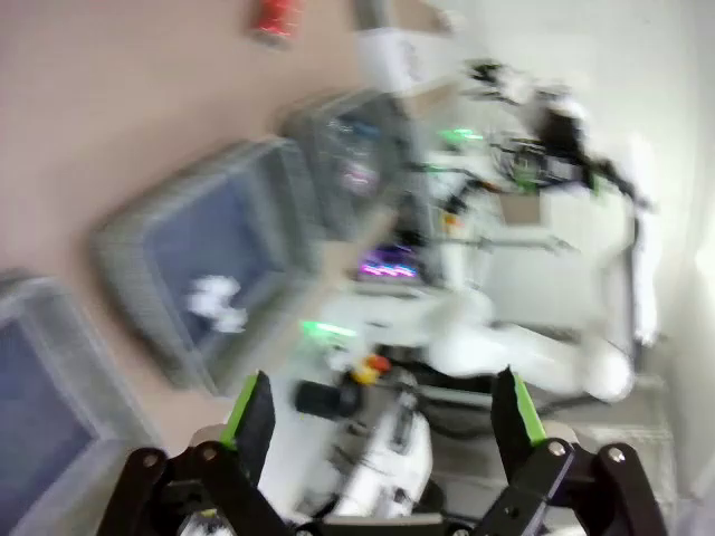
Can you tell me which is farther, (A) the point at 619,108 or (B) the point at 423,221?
(A) the point at 619,108

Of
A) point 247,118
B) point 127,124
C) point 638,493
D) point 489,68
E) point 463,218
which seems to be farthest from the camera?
point 463,218

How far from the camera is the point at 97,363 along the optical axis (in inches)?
11.14

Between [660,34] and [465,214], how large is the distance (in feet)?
7.390

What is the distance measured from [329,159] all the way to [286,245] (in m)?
0.145

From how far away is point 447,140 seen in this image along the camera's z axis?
2198 mm

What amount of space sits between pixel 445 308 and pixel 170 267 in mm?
609

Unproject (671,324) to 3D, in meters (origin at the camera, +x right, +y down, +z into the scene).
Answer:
(2.984, 0.483, 3.090)

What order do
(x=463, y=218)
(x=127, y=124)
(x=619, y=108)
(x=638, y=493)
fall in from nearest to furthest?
(x=638, y=493) < (x=127, y=124) < (x=463, y=218) < (x=619, y=108)

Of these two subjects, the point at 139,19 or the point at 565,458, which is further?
the point at 139,19

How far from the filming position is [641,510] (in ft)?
0.212

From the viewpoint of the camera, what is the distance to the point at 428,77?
6.252ft

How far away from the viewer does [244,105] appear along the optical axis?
1.747 ft

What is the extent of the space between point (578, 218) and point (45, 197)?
3.638m

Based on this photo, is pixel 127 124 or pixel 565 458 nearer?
pixel 565 458

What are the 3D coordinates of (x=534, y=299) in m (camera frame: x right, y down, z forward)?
(1.693, 0.251, 3.756)

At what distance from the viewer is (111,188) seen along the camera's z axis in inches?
14.04

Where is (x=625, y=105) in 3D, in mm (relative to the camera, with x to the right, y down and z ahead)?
(2064, -1330, 2525)

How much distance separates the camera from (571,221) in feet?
10.571

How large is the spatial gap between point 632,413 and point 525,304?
60.26 inches

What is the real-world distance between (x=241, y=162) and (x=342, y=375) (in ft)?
2.651

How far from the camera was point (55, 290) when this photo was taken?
0.245m

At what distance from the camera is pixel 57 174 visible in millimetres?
298
